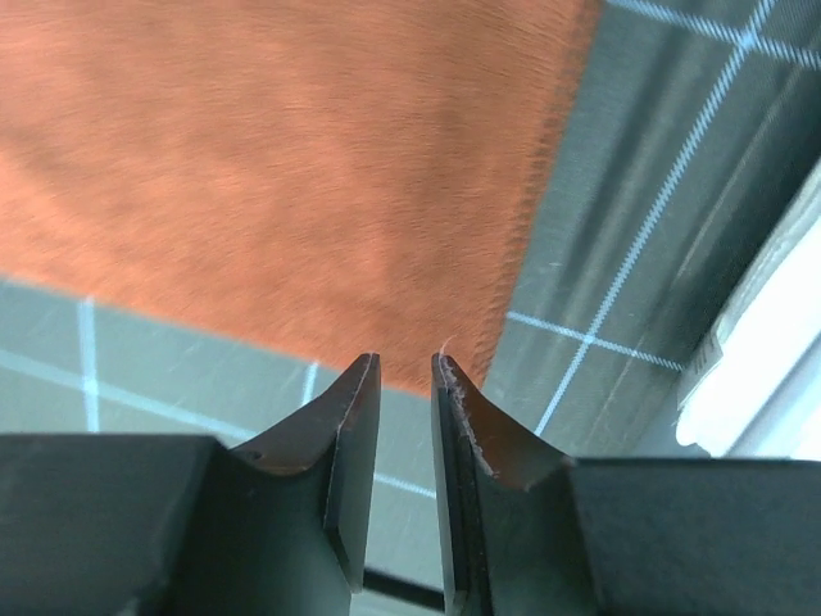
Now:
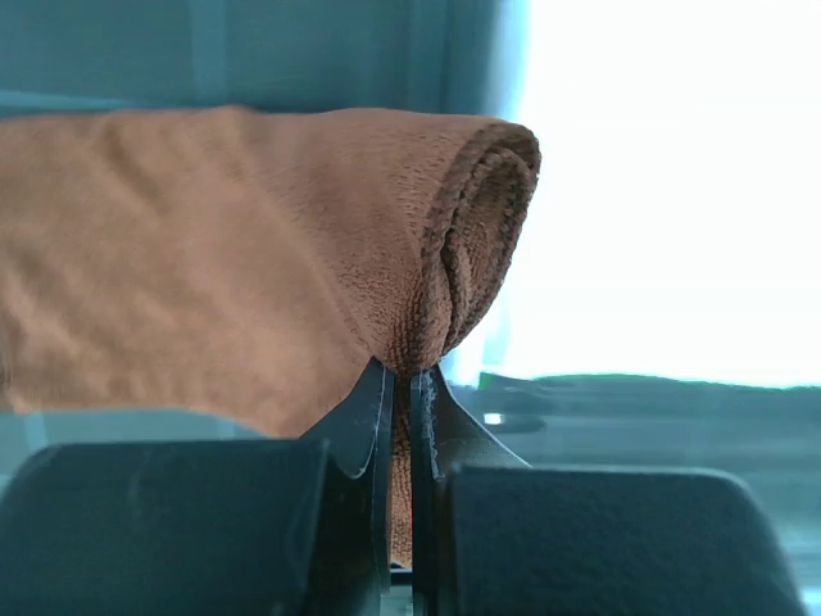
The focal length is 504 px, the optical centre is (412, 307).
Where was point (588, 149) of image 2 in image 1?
out of view
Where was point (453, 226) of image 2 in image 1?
moved
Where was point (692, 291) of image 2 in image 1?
out of view
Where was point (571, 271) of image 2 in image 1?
out of view
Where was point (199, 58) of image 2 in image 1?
out of view
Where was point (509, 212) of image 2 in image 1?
moved
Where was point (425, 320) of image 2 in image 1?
moved
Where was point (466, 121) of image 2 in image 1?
out of view
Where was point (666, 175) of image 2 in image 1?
out of view
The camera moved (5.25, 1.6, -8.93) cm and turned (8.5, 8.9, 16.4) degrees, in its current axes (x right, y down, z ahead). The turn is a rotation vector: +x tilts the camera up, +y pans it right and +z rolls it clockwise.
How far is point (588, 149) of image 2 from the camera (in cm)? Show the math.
Same point in image 1: out of view, so can't triangulate
Depth by eye ≈ 27.0 cm
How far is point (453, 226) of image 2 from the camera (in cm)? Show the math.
Same point in image 1: it moved, so can't triangulate
Depth by eye ≈ 12.7 cm
